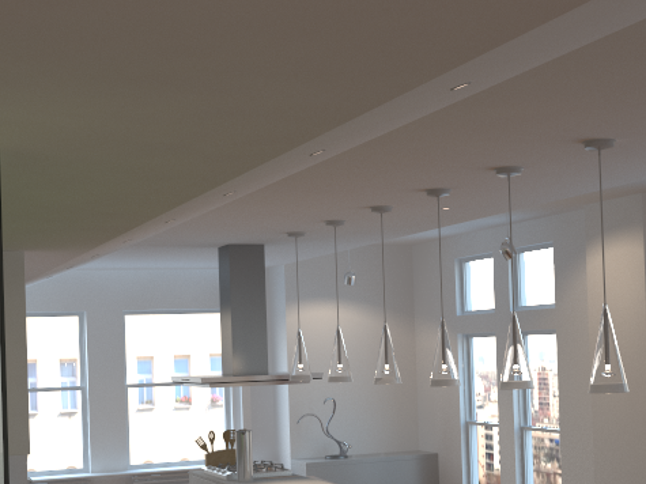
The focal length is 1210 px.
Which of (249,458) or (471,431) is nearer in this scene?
(249,458)

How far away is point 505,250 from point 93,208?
13.7 feet

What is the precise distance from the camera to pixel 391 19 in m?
1.94

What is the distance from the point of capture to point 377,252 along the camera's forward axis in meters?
11.5

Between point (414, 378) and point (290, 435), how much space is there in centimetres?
136

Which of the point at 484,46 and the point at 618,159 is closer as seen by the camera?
the point at 484,46

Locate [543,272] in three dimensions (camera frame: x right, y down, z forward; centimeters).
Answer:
(175, 24, 952)

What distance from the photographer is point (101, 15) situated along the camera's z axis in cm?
188

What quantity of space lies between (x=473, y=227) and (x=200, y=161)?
6913 millimetres

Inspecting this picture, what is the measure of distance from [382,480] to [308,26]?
9.27 metres

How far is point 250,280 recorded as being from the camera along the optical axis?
884 cm

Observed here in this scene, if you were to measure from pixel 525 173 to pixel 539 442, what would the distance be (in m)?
4.47

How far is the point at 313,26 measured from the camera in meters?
1.97

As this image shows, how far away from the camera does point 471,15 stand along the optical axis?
1.93 metres

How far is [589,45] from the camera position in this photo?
3.21 metres

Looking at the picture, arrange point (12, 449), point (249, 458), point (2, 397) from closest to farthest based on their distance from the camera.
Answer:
point (2, 397) → point (12, 449) → point (249, 458)

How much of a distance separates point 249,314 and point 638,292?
2.78 metres

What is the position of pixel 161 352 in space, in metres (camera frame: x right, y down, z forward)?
(-1.52, 1.05, 11.39)

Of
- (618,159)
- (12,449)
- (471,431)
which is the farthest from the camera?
(471,431)

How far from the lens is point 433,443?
36.7 ft

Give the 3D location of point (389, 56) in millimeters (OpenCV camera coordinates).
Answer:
(120, -331, 2185)

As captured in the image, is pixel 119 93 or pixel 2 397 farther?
pixel 2 397

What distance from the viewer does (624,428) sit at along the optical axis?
811 centimetres
